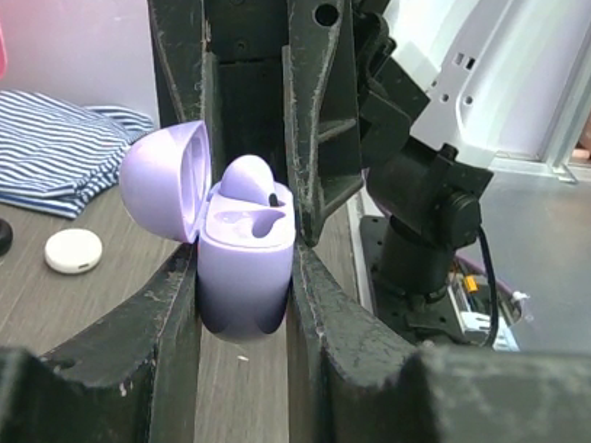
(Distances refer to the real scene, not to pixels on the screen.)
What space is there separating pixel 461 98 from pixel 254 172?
0.32 metres

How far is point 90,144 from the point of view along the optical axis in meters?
0.64

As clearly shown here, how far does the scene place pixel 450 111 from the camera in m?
0.42

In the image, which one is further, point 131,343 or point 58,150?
point 58,150

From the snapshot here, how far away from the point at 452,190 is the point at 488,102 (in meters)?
0.07

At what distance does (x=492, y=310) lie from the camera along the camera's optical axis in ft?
1.53

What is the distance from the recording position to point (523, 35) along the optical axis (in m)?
0.40

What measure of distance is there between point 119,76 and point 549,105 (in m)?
0.57

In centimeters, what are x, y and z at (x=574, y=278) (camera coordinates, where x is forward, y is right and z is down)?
(59.5, 27.8, 5.6)

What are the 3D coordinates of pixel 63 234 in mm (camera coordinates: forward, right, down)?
(502, -211, 12)

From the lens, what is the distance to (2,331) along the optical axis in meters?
0.42

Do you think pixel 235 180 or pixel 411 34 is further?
pixel 411 34

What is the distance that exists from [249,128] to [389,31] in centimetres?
15.2

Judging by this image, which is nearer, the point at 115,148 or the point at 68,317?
the point at 68,317

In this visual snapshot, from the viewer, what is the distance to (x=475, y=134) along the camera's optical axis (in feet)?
1.38

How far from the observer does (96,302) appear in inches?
18.27

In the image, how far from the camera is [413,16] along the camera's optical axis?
0.33m

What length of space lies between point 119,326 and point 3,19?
2.493ft

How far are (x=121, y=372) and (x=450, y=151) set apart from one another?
0.39 meters

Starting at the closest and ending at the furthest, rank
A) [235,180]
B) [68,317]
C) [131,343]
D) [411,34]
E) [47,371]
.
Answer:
[47,371] < [131,343] < [235,180] < [411,34] < [68,317]

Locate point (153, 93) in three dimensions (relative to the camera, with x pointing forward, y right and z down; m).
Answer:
(0.762, -0.196, -0.176)

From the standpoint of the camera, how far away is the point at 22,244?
1.665ft

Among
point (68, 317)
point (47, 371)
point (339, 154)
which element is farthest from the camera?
point (68, 317)
